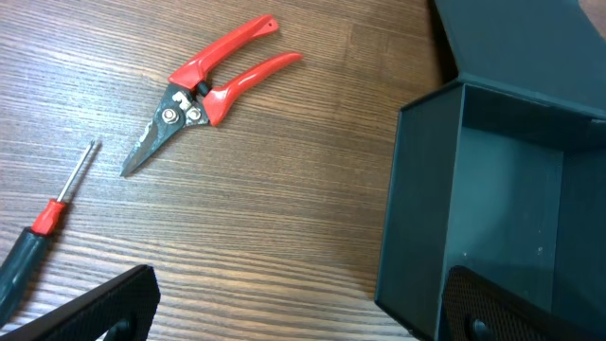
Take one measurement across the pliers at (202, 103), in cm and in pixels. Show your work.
Actual span ≈ 5.1 cm
Edge pixels: (176, 70), (218, 123)
Span in the image = sqrt((218 - 176)^2 + (123 - 70)^2) = 68 px
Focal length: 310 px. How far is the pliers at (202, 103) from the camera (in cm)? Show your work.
Depth = focal length * actual span / span in the image = 310 * 5.1 / 68 = 23.2 cm
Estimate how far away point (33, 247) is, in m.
0.21
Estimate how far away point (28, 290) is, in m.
0.22
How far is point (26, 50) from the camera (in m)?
0.23
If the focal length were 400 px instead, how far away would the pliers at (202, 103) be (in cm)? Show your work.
Depth = focal length * actual span / span in the image = 400 * 5.1 / 68 = 30.0 cm
